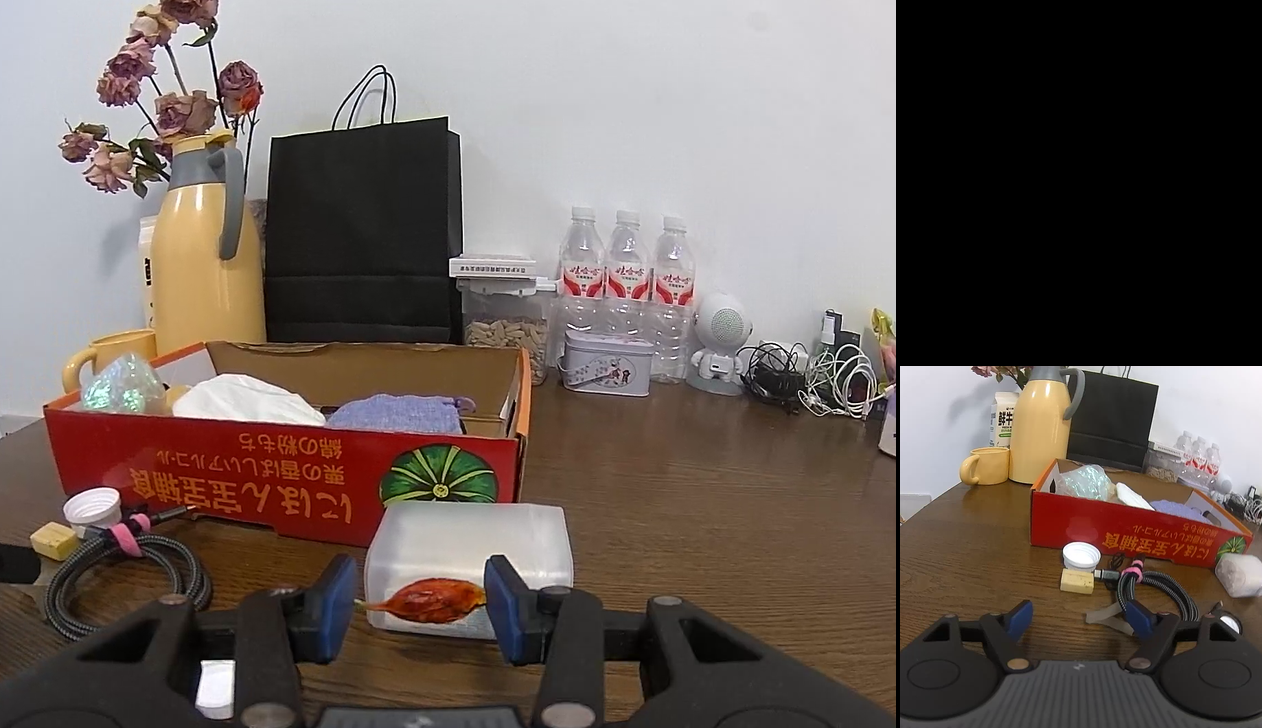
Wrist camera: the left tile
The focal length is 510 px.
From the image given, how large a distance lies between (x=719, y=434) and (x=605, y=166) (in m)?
0.40

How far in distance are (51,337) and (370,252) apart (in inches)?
32.12

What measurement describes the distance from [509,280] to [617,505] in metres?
0.32

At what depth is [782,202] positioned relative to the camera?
611 mm

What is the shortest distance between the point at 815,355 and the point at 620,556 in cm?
58.6

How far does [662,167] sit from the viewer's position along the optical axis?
2.095ft

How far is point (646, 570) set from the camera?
24.1 cm

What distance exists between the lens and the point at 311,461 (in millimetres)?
249

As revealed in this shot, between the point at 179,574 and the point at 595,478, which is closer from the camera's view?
the point at 179,574

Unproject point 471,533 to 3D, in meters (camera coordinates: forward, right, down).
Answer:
(0.207, 0.010, 0.071)

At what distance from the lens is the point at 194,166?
1.666 feet

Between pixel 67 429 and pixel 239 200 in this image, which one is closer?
pixel 67 429

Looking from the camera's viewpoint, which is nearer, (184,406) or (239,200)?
(184,406)

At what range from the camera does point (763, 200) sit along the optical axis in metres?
0.62

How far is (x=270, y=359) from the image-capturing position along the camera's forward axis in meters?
0.49

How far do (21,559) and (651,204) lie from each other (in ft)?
2.47

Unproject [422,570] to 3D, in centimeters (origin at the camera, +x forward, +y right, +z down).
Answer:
(18.6, -1.0, 8.0)

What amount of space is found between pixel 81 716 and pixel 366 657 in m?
0.16

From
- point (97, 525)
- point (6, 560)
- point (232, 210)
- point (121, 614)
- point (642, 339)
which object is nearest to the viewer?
point (6, 560)

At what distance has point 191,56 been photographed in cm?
70.7

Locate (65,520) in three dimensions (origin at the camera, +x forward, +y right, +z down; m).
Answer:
(0.263, -0.260, 0.096)

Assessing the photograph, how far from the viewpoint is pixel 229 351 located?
49.0 centimetres

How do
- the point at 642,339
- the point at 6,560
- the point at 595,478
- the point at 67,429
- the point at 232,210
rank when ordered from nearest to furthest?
the point at 6,560, the point at 67,429, the point at 595,478, the point at 232,210, the point at 642,339
